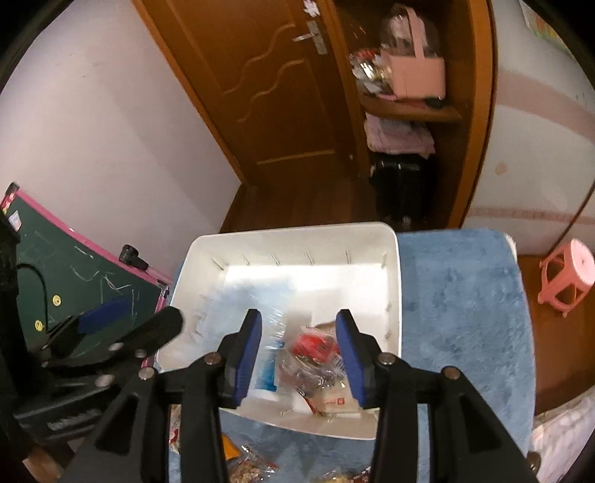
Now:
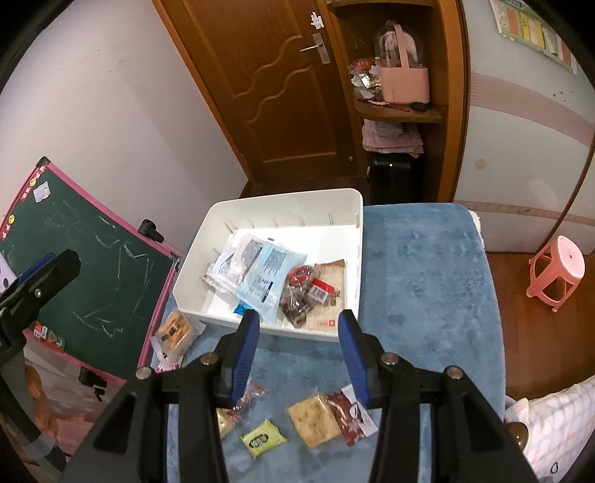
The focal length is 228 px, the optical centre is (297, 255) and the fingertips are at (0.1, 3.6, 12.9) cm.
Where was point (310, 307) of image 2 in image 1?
[330, 384]
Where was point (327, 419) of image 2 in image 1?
out of view
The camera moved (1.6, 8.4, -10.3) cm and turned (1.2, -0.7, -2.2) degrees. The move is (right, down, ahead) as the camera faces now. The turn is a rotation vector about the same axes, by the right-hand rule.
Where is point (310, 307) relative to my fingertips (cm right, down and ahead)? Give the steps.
In image 1: (330, 384)
Lens distortion: too large to triangulate
Depth ~ 34.8 cm
Right of the camera ~ 2.0 cm
Down from the camera ~ 8.1 cm
From the fingertips = (right, down, depth) - fingertips = (2.0, 8.1, 34.8) - (0.1, 3.6, 12.9) = (1.9, 4.5, 21.9) cm
If I closed now, would that point be between the fingertips? no
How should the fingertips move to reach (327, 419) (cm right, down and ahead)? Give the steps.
In image 1: out of view, so can't triangulate
Depth ~ 24.2 cm
Right of the camera ~ 3.8 cm
Down from the camera ~ 21.7 cm
From the fingertips = (right, down, depth) - fingertips = (3.8, 21.7, 24.2) - (0.1, 3.6, 12.9) = (3.7, 18.1, 11.3) cm
If I closed now, would that point be between the fingertips? no
